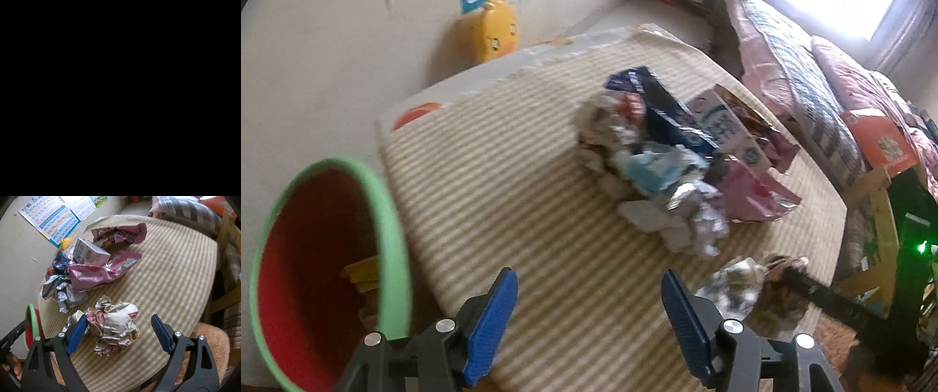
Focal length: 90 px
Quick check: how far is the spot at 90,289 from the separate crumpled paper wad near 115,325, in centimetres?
10.2

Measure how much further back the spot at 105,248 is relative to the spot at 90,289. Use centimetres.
5.6

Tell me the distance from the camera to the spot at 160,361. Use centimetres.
9.7

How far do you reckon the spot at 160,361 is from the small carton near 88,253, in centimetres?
22.6

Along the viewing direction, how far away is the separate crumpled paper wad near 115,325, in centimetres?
9.5

